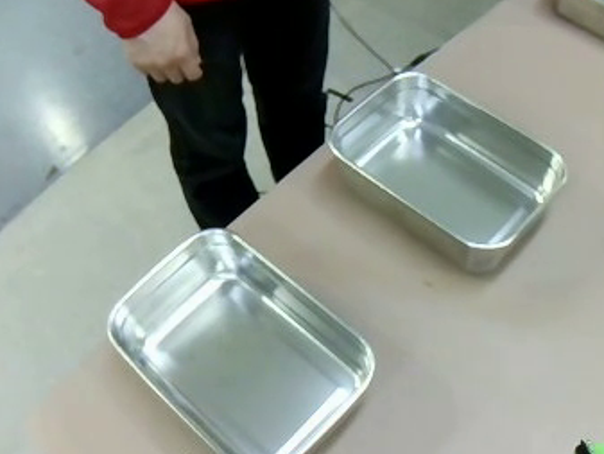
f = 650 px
Prompt: Tell me the distance between pixel <332, 435> and pixel <515, 234>. (in centimetres)
Response: 21 centimetres.

Prompt: I'd like to know which is nearer the camera: pixel <196, 99> or pixel <242, 273>.
Response: Pixel <242, 273>.

Prompt: camera to pixel <205, 234> distance pls
(in centimetres)
Response: 51 centimetres.

Prompt: What's the depth of pixel <155, 352> in this frame, in centimetres?
Response: 51 centimetres.

Prompt: Camera distance of pixel <332, 435>, in centimetres?
Response: 47 centimetres.

Prompt: How far off is pixel <178, 433> from whoever took this picture, in centimetres?
Response: 48 centimetres.

Prompt: Find the distance between pixel <242, 273> and pixel <196, 99>. (in centimetres)
Response: 58 centimetres.

Prompt: Give the depth of pixel <515, 234> relative to the camera. (in centimetres)
Response: 49 centimetres.

